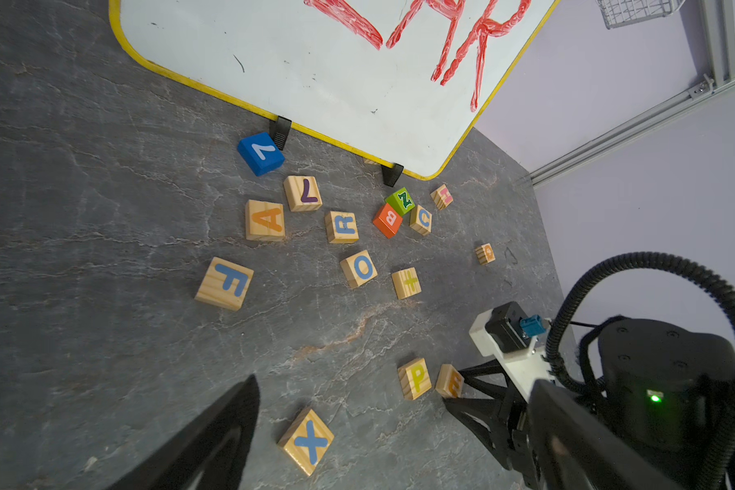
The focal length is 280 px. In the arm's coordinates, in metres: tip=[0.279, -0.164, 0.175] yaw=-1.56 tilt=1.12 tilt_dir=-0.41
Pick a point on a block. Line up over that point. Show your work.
Block: pixel (223, 290)
Spot straight below the gripper: (243, 399)
Gap right in the picture ≈ -0.034 m
Gap up in the picture ≈ 0.067 m
Picture right, in the arm's axes = (cos(yaw), sin(yaw)) = (cos(-1.56), sin(-1.56)) = (0.011, -1.000)
Picture up, in the arm's axes = (-sin(yaw), cos(yaw)) = (1.000, 0.011)
Move = gap right × picture right + gap up × picture up = -0.034 × (0.011, -1.000) + 0.067 × (1.000, 0.011) = (0.067, 0.035) m
New position = tip + move = (0.279, -0.164) + (0.067, 0.035) = (0.346, -0.129) m
Distance to move = √(0.067² + 0.035²) = 0.076 m
Already lined up (within 0.02 m)? 0.076 ≥ 0.02, so no
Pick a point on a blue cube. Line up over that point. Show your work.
Blue cube: pixel (258, 150)
Spot straight below the gripper: (243, 399)
Gap right in the picture ≈ -0.038 m (as if seen from straight overhead; perspective puts the point's pixel right of the landing spot)
Gap up in the picture ≈ 0.193 m
Picture right, in the arm's axes = (cos(yaw), sin(yaw)) = (cos(-1.56), sin(-1.56)) = (0.011, -1.000)
Picture up, in the arm's axes = (-sin(yaw), cos(yaw)) = (1.000, 0.011)
Move = gap right × picture right + gap up × picture up = -0.038 × (0.011, -1.000) + 0.193 × (1.000, 0.011) = (0.193, 0.040) m
New position = tip + move = (0.279, -0.164) + (0.193, 0.040) = (0.472, -0.124) m
Distance to move = √(0.193² + 0.040²) = 0.197 m
Already lined up (within 0.02 m)? 0.197 ≥ 0.02, so no
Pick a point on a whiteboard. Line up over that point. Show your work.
Whiteboard: pixel (272, 55)
Spot straight below the gripper: (243, 399)
Gap right in the picture ≈ -0.055 m (as if seen from straight overhead; perspective puts the point's pixel right of the landing spot)
Gap up in the picture ≈ 0.251 m
Picture right, in the arm's axes = (cos(yaw), sin(yaw)) = (cos(-1.56), sin(-1.56)) = (0.011, -1.000)
Picture up, in the arm's axes = (-sin(yaw), cos(yaw)) = (1.000, 0.011)
Move = gap right × picture right + gap up × picture up = -0.055 × (0.011, -1.000) + 0.251 × (1.000, 0.011) = (0.250, 0.058) m
New position = tip + move = (0.279, -0.164) + (0.250, 0.058) = (0.529, -0.106) m
Distance to move = √(0.250² + 0.058²) = 0.257 m
Already lined up (within 0.02 m)? 0.257 ≥ 0.02, so no
